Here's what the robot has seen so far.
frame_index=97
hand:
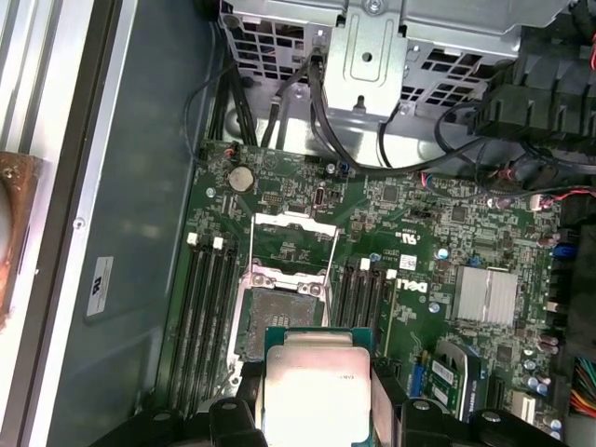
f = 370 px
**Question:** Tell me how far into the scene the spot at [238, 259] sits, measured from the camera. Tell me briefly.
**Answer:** Around 11.8 inches.

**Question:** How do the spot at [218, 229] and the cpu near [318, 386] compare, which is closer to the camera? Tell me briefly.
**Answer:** the cpu near [318, 386]

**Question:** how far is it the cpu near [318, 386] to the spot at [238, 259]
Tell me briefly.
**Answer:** ~6.6 inches

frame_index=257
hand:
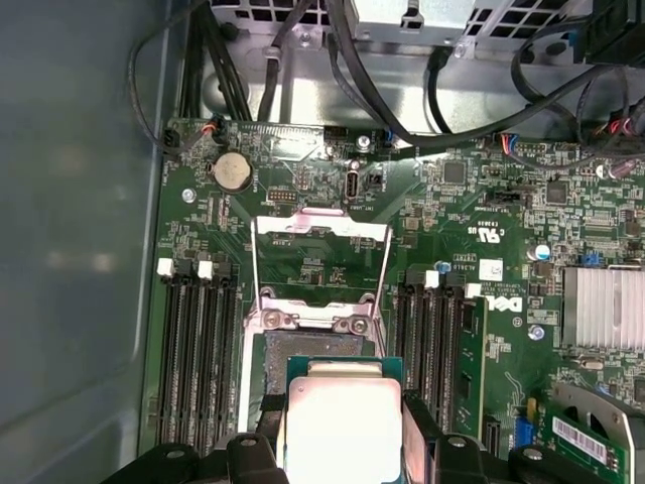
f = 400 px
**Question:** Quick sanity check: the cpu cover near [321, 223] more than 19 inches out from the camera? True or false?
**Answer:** False.

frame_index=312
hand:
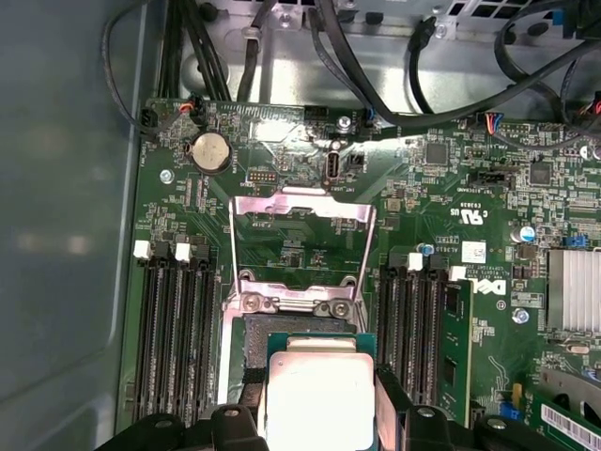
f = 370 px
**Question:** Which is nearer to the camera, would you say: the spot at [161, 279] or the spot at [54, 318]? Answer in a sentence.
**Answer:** It's the spot at [54, 318].

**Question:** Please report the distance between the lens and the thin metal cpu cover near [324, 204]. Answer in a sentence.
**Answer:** It's 7.9 inches away.

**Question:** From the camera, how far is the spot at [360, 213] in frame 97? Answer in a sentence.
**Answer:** Its depth is about 11.9 inches.

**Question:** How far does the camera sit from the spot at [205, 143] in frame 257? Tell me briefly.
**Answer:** Maybe 8.8 inches.

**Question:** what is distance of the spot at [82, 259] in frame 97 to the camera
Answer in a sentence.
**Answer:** The spot at [82, 259] in frame 97 sits about 6.0 inches away.

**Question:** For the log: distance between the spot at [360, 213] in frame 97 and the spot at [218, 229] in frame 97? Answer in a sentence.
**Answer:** I get 4.6 inches.

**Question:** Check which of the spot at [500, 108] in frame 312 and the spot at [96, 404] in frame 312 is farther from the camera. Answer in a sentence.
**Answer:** The spot at [500, 108] in frame 312, it's more distant.

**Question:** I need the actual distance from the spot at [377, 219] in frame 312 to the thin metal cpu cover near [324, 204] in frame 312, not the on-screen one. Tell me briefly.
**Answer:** Looks like 1.2 inches.

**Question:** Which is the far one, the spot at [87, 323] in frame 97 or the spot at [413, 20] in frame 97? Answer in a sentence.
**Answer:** It's the spot at [413, 20] in frame 97.

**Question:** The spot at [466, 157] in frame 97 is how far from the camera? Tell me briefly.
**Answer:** Somewhere near 11.8 inches.

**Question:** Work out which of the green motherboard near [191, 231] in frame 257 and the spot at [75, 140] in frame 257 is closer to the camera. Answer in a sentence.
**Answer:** I'd say the spot at [75, 140] in frame 257.

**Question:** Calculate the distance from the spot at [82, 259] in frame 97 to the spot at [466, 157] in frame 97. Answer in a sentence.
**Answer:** It's about 11.0 inches.

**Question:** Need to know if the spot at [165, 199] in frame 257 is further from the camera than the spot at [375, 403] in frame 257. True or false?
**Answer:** True.

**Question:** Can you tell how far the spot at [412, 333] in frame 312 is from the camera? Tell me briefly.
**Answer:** Estimated at 7.6 inches.

